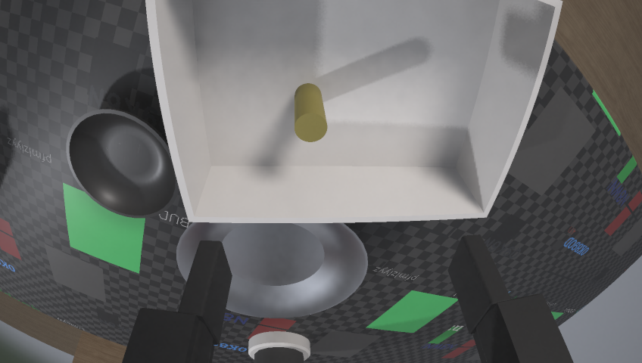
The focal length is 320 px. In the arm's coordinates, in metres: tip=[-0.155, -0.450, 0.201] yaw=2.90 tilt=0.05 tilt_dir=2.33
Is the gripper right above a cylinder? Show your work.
Cylinder: pixel (310, 113)
Where the gripper would land: (322, 123)
Error right in the image: about -0.010 m
Error up in the image: about 0.028 m
Image right, in the arm's axes = (cos(yaw), sin(yaw)) = (cos(2.90), sin(2.90)) = (-0.971, 0.239)
Image up, in the arm's axes = (-sin(yaw), cos(yaw)) = (-0.239, -0.971)
Move = error right * image right + error up * image up = -0.010 * (-0.971, 0.239) + 0.028 * (-0.239, -0.971) = (0.003, -0.030) m
New position = tip + move = (-0.155, -0.450) + (0.003, -0.030) = (-0.152, -0.480) m
Length of the move = sqrt(0.003^2 + (-0.030)^2) = 0.030 m
Lined up (within 0.02 m)? 0.030 >= 0.02, so no
